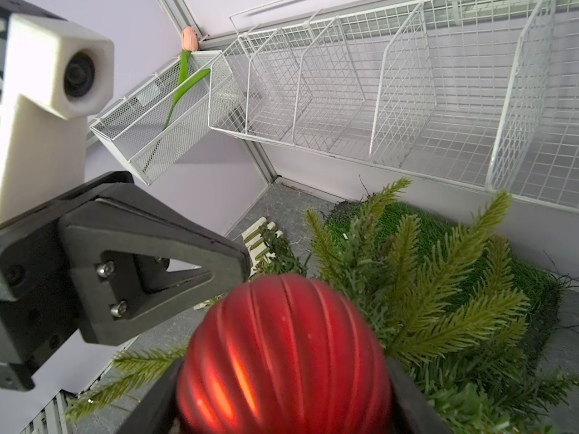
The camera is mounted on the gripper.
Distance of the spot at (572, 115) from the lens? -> 31.3cm
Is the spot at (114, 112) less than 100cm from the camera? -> Yes
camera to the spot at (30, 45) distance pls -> 9.8cm
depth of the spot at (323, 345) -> 7.0cm
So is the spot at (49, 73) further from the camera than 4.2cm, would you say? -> Yes
